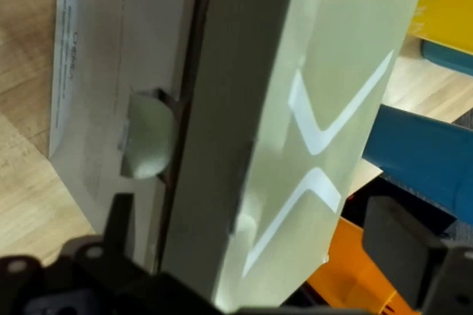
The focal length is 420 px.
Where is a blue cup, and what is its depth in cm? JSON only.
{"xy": [455, 169], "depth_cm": 38.5}
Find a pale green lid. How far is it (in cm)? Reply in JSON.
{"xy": [322, 102], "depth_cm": 14.4}
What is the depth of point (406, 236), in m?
0.132
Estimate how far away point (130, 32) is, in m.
0.173
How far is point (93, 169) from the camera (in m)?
0.222
